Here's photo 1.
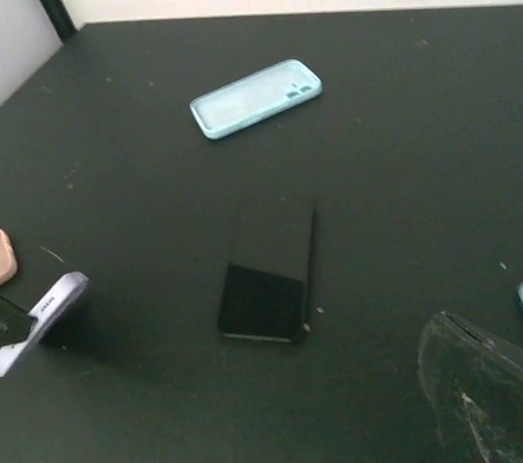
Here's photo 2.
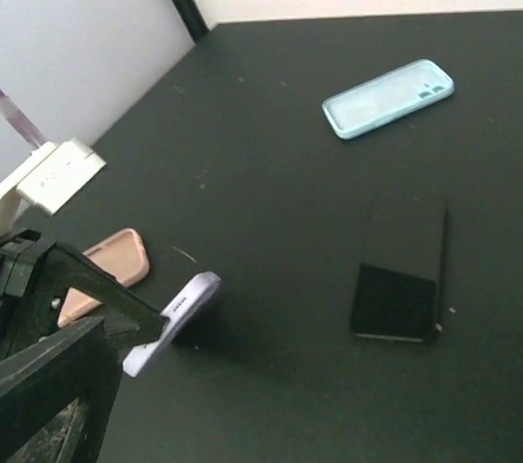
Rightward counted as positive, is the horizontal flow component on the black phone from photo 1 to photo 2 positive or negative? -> Positive.
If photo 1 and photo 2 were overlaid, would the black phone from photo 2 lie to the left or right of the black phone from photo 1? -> Right.
